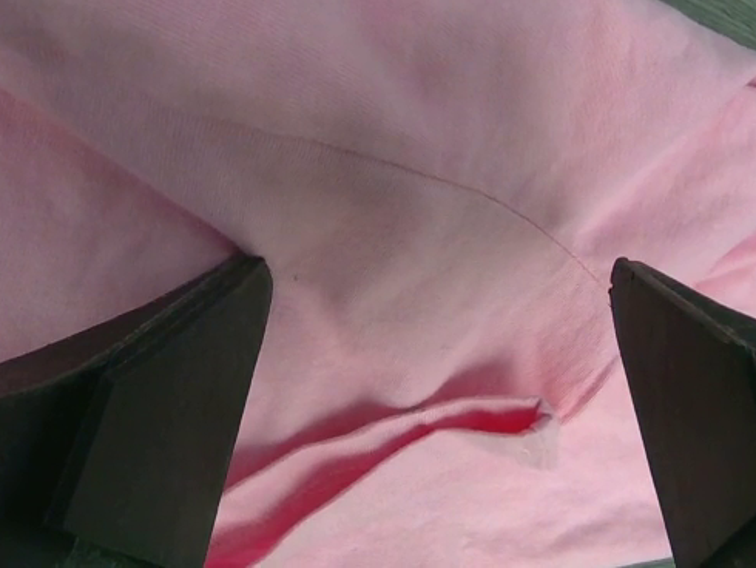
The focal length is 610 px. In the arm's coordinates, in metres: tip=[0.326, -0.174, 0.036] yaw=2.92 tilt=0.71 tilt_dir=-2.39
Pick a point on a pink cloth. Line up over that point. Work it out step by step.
Pink cloth: pixel (266, 42)
Where the gripper would land: (410, 252)
Gap right in the picture: about -0.034 m
Gap up in the picture: about 0.055 m
Picture right, in the arm's axes = (cos(yaw), sin(yaw)) = (cos(2.92), sin(2.92)) = (-0.976, 0.220)
Picture up, in the arm's axes = (-sin(yaw), cos(yaw)) = (-0.220, -0.976)
Move = gap right * picture right + gap up * picture up = -0.034 * (-0.976, 0.220) + 0.055 * (-0.220, -0.976) = (0.021, -0.061) m
New position = tip + move = (0.326, -0.174) + (0.021, -0.061) = (0.347, -0.235) m
Length of the move = sqrt(0.021^2 + (-0.061)^2) = 0.065 m
Lined up before moving (within 0.02 m)? 0.065 >= 0.02, so no
